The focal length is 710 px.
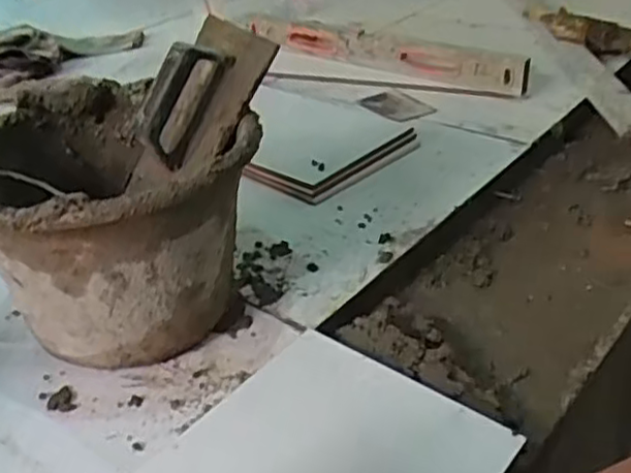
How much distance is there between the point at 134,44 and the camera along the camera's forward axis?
1.616m

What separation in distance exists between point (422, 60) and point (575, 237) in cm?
50.2

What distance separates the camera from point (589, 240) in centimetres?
89.1

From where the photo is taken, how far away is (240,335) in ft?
2.293

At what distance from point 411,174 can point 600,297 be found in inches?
11.31

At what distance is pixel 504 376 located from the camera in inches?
27.40

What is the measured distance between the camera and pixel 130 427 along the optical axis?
1.948 feet

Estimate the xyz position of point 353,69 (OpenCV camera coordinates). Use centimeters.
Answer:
(7.0, -30.7, 130.7)

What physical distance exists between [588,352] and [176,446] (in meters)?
0.426

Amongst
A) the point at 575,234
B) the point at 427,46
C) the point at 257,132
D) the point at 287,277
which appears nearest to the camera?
the point at 257,132

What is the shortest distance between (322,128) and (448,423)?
698 millimetres

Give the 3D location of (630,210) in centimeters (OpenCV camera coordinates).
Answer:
(41.1, -3.4, 94.8)

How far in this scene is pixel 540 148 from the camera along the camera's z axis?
107.7cm

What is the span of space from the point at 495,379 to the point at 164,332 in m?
0.316

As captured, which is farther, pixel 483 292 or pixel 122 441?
pixel 483 292

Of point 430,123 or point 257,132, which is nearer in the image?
point 257,132

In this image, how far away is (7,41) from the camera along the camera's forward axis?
4.606 ft

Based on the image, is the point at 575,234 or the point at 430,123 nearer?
the point at 575,234

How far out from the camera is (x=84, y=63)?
1492 mm

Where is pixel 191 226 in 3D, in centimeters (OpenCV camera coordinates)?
(-10.4, -0.8, 59.1)

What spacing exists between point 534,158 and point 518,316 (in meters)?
0.349

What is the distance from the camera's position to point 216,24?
71.9 centimetres

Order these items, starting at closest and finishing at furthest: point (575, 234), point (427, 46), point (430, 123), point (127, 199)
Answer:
point (127, 199), point (575, 234), point (430, 123), point (427, 46)
